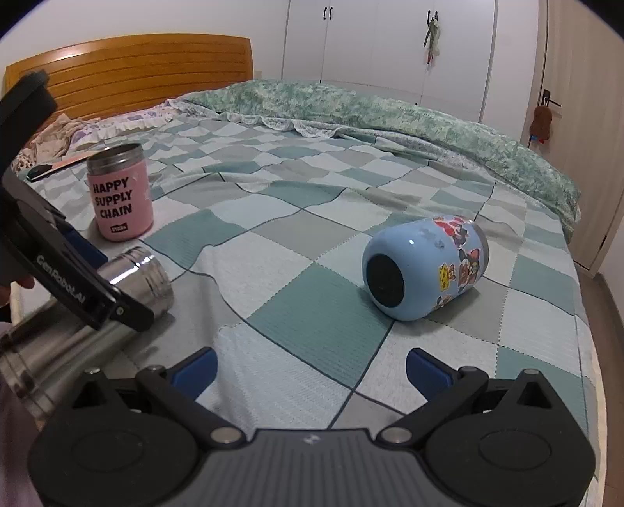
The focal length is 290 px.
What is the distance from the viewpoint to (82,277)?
11.5 cm

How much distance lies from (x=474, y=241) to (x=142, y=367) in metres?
0.294

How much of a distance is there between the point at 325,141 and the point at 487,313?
71.5 cm

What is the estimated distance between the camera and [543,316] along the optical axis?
237mm

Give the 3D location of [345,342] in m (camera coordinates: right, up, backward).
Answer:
(0.025, -0.047, -0.219)

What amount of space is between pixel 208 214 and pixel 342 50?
2214mm

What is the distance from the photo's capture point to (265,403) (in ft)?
0.561

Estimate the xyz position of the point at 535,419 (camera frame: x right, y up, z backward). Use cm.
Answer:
(5.5, -3.5, -5.0)

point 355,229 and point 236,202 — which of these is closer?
point 355,229

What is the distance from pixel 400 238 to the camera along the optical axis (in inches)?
8.74

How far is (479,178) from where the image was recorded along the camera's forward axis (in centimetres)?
66.0

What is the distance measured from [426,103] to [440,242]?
1.976 meters

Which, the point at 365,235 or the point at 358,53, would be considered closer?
the point at 365,235

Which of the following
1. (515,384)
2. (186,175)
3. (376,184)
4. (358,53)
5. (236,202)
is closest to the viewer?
(515,384)

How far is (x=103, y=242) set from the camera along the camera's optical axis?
0.303 meters

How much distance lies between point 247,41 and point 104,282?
2.397m

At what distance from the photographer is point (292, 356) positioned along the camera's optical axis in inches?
8.05

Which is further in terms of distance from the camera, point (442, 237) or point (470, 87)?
point (470, 87)

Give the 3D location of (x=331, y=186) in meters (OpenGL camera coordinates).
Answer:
(0.030, 0.162, -0.476)

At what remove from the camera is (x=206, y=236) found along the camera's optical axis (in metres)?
0.323

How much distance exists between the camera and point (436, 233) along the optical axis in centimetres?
22.2

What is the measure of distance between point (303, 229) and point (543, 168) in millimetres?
842

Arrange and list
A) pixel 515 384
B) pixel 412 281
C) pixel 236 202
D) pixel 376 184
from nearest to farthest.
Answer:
pixel 515 384 < pixel 412 281 < pixel 236 202 < pixel 376 184
